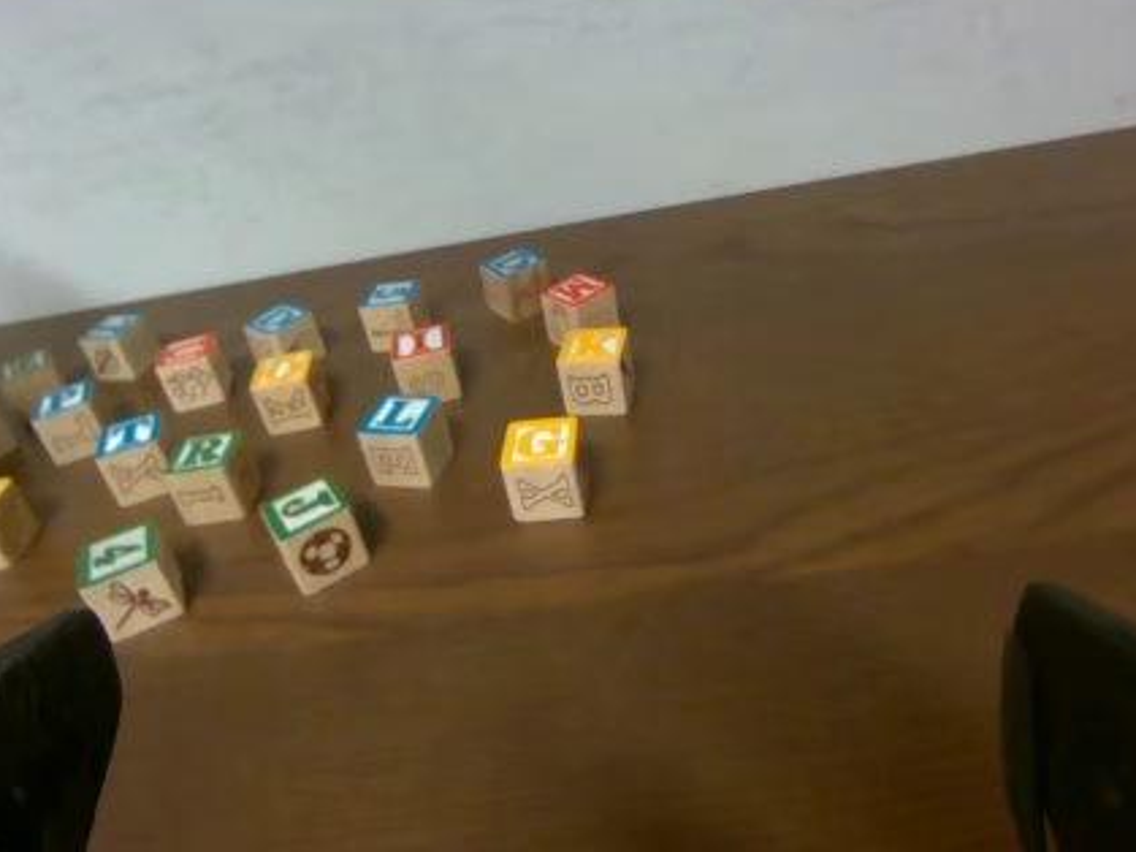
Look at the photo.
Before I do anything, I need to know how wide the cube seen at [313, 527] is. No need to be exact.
3 cm
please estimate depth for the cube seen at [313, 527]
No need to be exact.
34 cm
